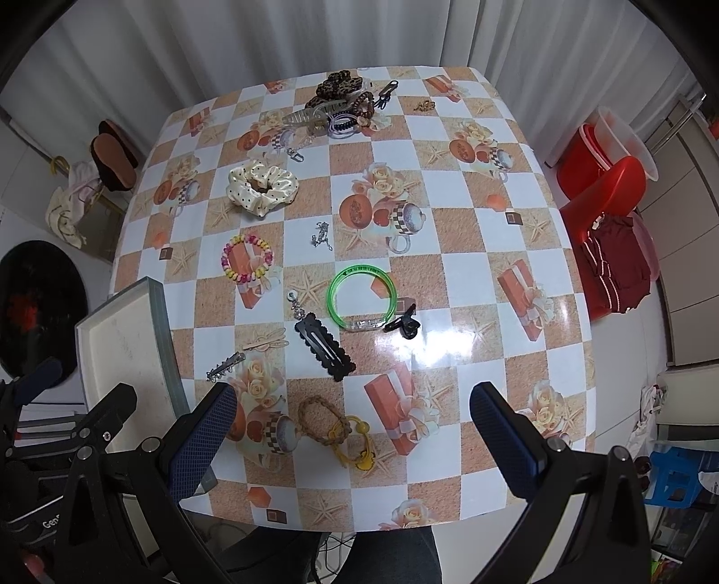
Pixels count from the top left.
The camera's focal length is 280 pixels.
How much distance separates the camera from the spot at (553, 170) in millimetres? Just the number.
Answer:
985
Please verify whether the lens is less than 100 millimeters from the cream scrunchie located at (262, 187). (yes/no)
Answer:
No
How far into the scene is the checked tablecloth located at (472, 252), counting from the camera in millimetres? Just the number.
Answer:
320
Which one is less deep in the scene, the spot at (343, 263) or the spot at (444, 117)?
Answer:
spot at (343, 263)
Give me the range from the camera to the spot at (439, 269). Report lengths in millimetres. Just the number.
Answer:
318
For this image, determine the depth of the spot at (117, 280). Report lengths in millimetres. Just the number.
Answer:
343
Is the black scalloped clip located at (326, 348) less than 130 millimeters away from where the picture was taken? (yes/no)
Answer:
No
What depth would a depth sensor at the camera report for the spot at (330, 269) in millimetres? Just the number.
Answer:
326
